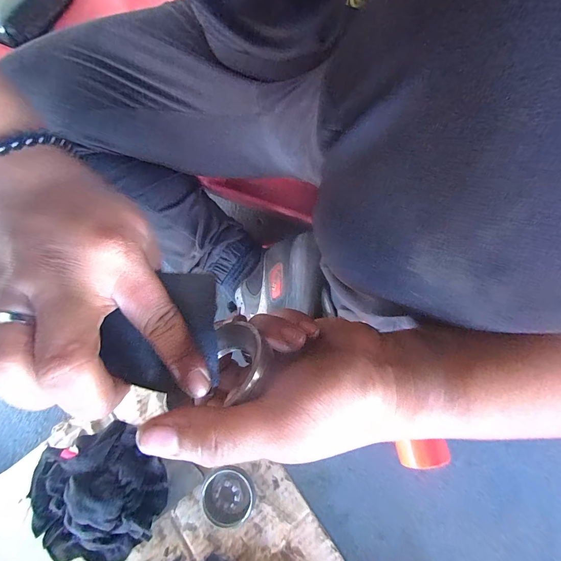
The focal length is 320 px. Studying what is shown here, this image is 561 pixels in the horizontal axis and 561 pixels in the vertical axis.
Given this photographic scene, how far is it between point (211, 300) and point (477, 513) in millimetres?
524

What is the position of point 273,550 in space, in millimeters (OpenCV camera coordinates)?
(-11, 375, 445)

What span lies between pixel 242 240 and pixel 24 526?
507 mm

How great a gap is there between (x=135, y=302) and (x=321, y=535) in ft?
1.537

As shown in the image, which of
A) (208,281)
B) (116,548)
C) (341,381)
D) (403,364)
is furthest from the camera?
(116,548)

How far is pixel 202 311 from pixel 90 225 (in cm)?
7.6

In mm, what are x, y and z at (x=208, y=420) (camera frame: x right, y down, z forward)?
(-30, 58, 131)

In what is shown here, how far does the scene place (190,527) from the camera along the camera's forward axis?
0.450 meters

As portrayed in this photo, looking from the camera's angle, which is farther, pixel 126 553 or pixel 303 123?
pixel 126 553

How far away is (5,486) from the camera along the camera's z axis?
46.5cm

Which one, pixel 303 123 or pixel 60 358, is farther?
pixel 303 123

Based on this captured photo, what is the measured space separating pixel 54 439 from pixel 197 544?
0.267m

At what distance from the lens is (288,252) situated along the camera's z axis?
464mm

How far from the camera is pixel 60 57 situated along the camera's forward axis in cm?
37.0

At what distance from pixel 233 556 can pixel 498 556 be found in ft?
1.176

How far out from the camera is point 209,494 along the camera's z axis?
442mm

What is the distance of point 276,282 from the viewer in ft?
1.476

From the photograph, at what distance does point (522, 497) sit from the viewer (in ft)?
1.540

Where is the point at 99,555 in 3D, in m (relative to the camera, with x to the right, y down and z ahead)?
(-0.252, 0.381, 0.438)

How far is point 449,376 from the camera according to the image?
0.160 m

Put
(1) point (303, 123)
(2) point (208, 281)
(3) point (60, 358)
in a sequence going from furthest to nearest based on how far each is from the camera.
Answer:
1. (1) point (303, 123)
2. (2) point (208, 281)
3. (3) point (60, 358)

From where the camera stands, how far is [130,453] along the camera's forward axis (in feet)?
1.533
